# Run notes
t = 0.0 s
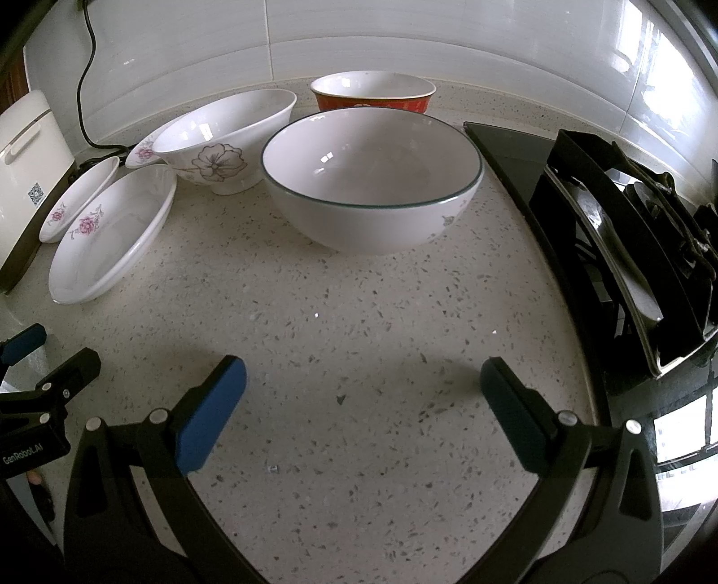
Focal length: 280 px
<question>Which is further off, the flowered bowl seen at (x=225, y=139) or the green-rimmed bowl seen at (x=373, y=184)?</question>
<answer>green-rimmed bowl</answer>
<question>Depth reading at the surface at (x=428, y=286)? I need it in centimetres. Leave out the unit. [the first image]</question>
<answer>14.2</answer>
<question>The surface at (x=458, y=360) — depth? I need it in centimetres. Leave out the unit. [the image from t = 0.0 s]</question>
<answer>11.9</answer>
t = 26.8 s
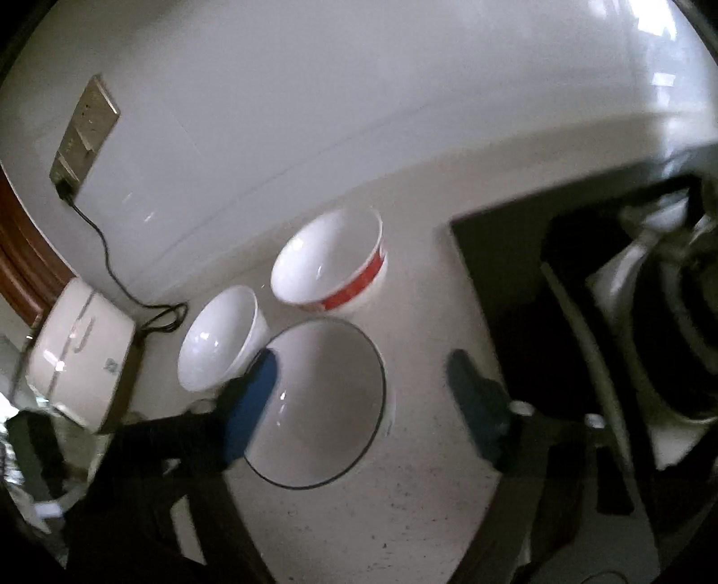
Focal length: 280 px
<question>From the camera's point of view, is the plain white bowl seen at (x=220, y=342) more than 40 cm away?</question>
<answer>no</answer>
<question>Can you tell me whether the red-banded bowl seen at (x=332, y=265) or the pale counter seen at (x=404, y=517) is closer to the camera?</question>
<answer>pale counter</answer>
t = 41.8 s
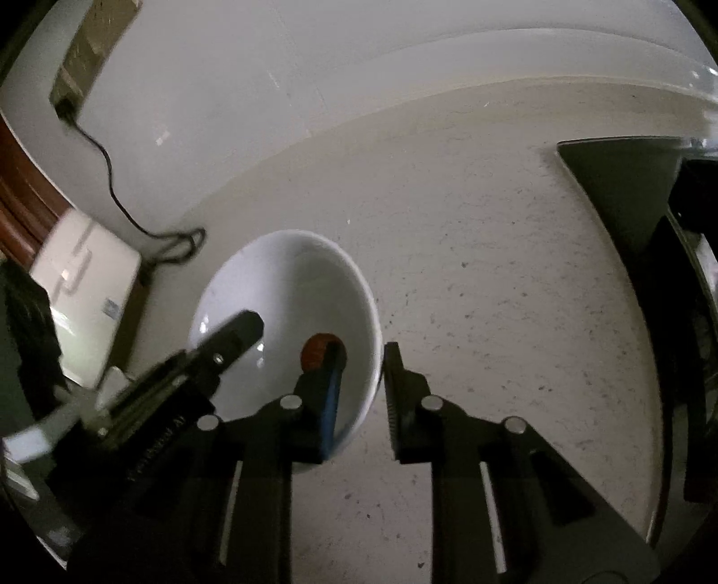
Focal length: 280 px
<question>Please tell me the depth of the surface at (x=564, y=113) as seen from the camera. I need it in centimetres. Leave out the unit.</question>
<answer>18.8</answer>
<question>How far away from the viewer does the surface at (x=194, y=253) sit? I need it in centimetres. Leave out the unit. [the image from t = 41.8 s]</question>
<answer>33.9</answer>
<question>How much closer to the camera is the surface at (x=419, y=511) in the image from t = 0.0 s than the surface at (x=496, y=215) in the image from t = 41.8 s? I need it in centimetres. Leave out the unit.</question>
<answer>8.6</answer>
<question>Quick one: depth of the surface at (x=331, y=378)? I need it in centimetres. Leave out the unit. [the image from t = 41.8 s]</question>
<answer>9.4</answer>
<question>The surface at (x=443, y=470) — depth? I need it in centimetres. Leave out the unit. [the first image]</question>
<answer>9.1</answer>
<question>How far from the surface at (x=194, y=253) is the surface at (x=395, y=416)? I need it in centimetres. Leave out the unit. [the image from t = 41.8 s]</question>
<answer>37.0</answer>
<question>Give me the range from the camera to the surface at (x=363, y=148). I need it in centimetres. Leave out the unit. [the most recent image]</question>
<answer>28.3</answer>
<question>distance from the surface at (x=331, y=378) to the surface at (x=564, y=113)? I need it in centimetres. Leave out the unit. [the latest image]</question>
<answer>31.8</answer>
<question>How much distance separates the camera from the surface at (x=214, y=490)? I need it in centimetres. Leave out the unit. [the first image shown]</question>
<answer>8.1</answer>
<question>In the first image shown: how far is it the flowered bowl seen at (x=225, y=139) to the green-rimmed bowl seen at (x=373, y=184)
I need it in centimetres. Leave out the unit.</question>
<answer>9.5</answer>
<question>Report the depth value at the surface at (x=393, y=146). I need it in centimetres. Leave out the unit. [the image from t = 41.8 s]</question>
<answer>26.0</answer>
